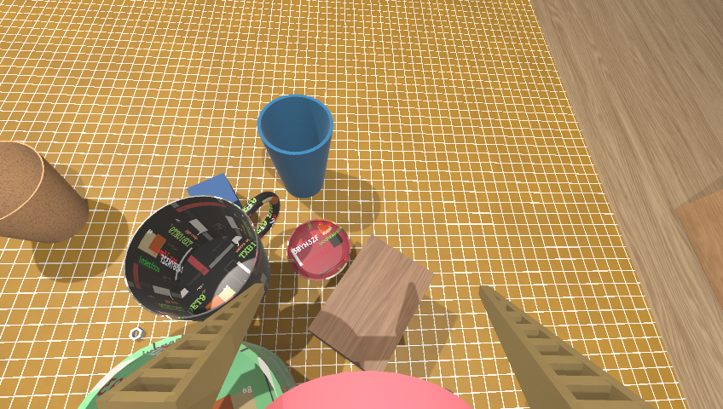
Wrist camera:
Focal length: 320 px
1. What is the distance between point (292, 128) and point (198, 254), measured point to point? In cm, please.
15.7
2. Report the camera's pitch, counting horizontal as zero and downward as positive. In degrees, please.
65
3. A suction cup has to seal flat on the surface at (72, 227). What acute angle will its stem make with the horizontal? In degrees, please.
11
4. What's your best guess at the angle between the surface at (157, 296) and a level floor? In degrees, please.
87
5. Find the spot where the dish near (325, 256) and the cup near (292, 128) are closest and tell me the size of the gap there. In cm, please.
3.1
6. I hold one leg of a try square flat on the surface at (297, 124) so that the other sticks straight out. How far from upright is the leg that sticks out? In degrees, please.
84
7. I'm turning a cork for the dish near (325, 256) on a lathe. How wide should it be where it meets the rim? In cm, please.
6.2
